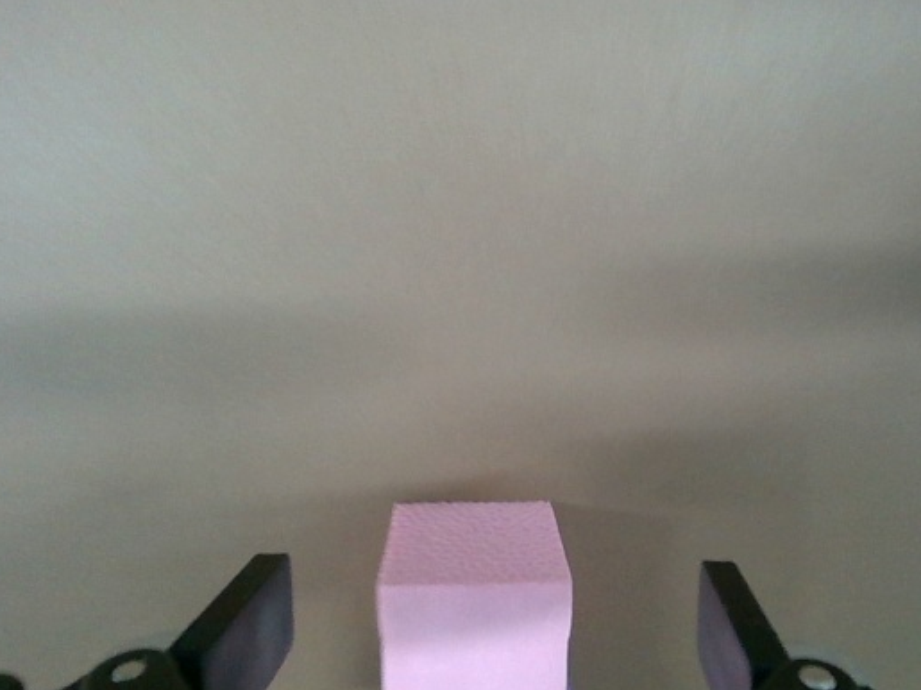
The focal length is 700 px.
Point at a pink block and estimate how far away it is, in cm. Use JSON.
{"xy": [473, 592], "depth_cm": 19.4}
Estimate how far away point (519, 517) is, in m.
0.239
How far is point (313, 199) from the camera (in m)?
0.233
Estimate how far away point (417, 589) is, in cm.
19.2
